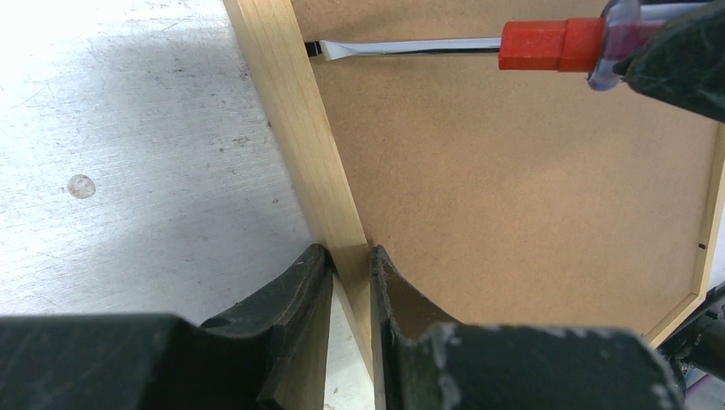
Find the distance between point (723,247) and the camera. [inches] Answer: 15.2 in.
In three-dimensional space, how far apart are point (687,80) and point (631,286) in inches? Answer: 11.1 in.
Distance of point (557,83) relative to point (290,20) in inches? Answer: 5.5 in.
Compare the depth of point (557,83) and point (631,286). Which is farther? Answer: Point (631,286).
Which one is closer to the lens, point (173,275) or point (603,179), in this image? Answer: Point (173,275).
